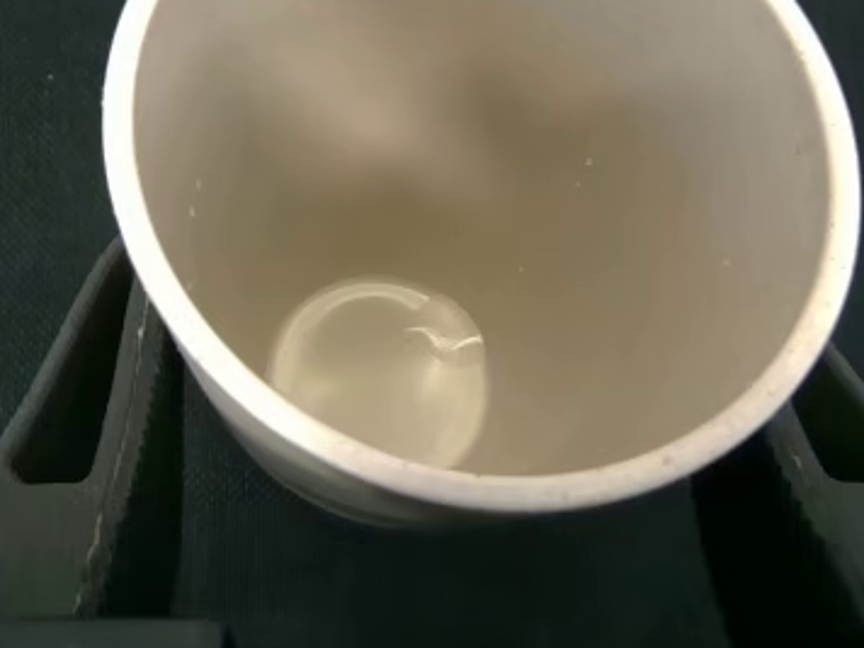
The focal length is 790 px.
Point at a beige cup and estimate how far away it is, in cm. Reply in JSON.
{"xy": [479, 144], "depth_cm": 13.0}
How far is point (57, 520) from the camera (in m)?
0.074
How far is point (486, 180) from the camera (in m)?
0.135
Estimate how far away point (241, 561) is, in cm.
17.3
